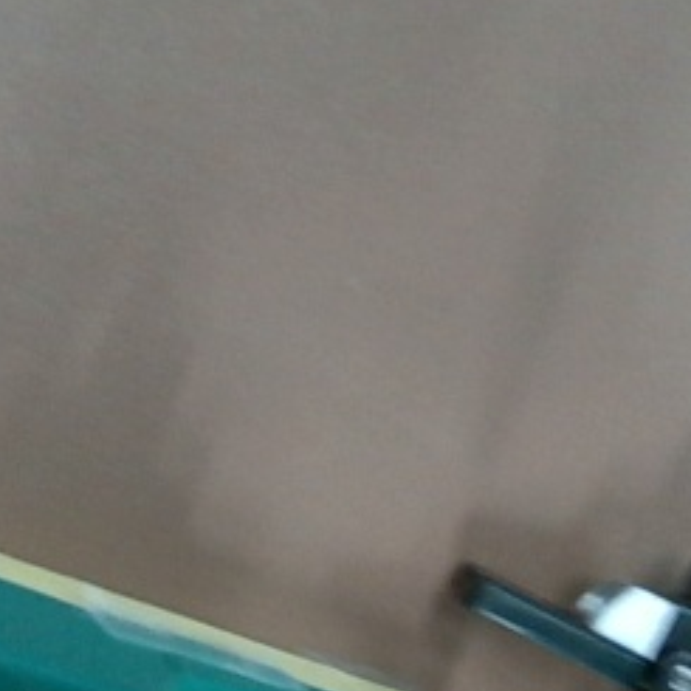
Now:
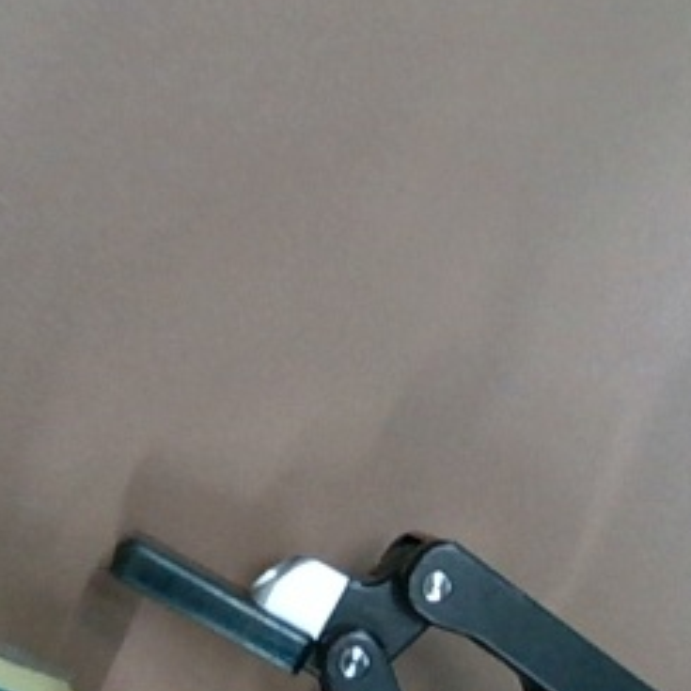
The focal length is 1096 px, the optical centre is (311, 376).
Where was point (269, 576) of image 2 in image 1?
[591, 601]
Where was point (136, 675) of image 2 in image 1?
[470, 686]
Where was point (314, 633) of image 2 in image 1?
[643, 652]
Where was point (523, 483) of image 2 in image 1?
out of view
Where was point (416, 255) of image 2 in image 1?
out of view
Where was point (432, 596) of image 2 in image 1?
out of view
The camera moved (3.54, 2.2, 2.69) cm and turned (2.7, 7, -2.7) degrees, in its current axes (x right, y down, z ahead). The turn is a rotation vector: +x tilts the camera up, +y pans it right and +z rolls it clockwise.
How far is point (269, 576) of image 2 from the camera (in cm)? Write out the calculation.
In image 1: (591, 601)
Lens distortion: small
With the camera's turn undone = (591, 601) rotated by (-2.7, -7, 2.7) degrees = (442, 659)
Disparity in x = 442 - 269 = 173 px
Pixels from centre = 442 - 311 = 131 px
Depth = (focal length * move right - pixels from centre * move ahead) / disparity = (1096 * 3.54 - 131 * 2.69) / 173 = (3879.84 - 352.39) / 173 = 3527.45 / 173 = 20.4 cm
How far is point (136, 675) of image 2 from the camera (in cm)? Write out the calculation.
In image 1: (470, 686)
Lens distortion: small
With the camera's turn undone = (470, 686) rotated by (-2.7, -7, 2.7) degrees = (320, 743)
Disparity in x = 320 - 136 = 184 px
Pixels from centre = 320 - 311 = 9 px
Depth = (focal length * move right - pixels from centre * move ahead) / disparity = (1096 * 3.54 - 9 * 2.69) / 184 = (3879.84 - 24.21) / 184 = 3855.63 / 184 = 21.0 cm
